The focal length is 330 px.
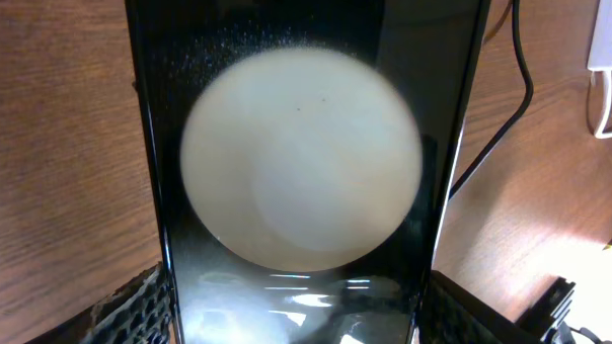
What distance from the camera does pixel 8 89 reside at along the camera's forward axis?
0.336ft

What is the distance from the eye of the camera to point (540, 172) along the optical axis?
38.6 centimetres

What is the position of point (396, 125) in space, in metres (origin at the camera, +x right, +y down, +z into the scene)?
(0.023, -0.012, 0.083)

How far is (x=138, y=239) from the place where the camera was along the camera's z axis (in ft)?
0.448

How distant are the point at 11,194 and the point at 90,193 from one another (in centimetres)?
2.3

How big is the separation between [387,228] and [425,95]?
0.037m

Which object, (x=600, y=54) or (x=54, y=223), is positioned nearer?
(x=54, y=223)

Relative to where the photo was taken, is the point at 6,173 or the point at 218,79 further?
the point at 6,173

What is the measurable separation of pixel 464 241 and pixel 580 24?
27.0cm

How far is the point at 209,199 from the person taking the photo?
0.086m

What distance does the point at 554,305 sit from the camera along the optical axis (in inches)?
20.11

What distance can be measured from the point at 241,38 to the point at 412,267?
3.03 inches

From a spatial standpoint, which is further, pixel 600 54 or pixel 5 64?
pixel 600 54

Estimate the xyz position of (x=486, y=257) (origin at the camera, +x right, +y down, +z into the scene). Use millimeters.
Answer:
(192, 91, 350)

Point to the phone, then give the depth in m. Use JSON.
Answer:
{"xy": [296, 108], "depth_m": 0.080}

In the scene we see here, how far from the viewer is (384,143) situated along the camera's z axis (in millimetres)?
84

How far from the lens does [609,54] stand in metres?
0.380

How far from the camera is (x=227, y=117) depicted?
80 mm
